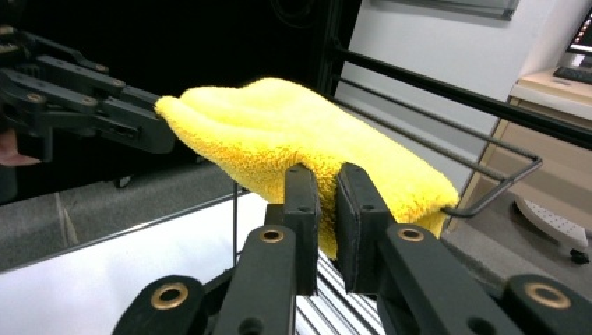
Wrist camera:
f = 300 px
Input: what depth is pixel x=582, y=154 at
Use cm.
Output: Depth: 98.5 centimetres.
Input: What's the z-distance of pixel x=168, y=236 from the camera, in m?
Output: 0.444 metres from the camera.
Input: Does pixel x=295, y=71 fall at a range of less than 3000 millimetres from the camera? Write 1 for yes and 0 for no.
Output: 1
